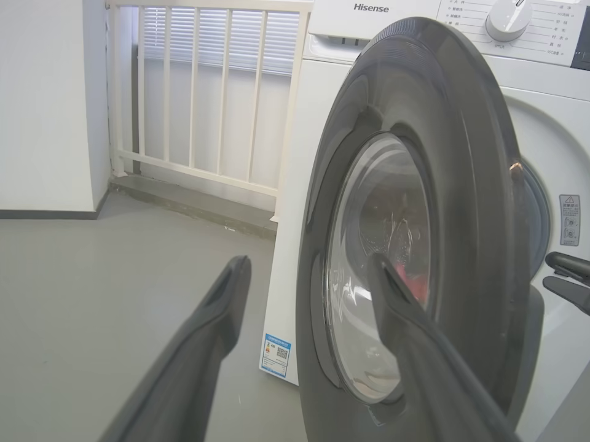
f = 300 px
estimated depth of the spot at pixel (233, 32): 1.167 meters
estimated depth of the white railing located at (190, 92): 1.344 meters
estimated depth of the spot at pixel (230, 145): 1.393 meters
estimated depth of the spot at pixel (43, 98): 1.205 meters
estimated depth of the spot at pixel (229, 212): 1.550 meters
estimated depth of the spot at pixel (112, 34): 1.326 meters
